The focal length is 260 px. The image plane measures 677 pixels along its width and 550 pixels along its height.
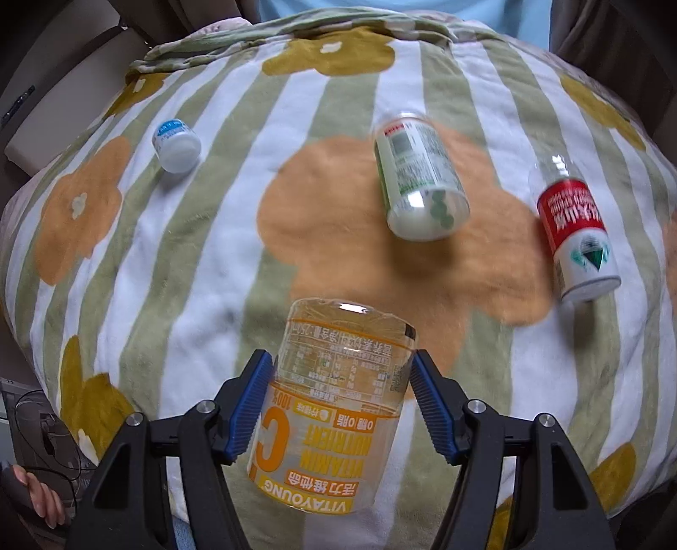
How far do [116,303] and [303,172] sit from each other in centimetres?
25.7

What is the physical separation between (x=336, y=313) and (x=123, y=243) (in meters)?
0.32

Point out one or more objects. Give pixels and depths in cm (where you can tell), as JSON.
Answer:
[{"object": "green-label bottle", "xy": [419, 178], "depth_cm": 15.0}, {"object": "red-label bottle", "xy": [578, 237]}]

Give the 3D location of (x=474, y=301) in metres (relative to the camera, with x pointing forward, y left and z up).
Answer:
(0.172, -0.098, -0.011)

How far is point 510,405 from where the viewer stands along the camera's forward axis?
0.14 metres

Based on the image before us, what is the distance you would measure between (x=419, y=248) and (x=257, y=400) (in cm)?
15.7

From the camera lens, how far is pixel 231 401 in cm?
7.5

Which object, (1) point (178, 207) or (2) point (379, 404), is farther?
(1) point (178, 207)

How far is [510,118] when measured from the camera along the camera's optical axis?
0.766 feet

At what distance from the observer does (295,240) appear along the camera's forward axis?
0.691 ft

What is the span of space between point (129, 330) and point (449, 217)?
12.19 inches

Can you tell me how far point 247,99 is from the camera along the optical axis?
0.31 metres

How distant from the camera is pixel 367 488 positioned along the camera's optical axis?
7.8 cm

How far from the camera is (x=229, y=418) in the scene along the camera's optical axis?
0.221 feet

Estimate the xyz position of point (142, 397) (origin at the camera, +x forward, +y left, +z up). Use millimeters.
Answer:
(174, 184, -105)

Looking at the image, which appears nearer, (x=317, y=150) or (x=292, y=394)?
(x=292, y=394)

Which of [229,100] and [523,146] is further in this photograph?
[229,100]

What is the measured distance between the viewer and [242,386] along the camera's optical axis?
83 mm
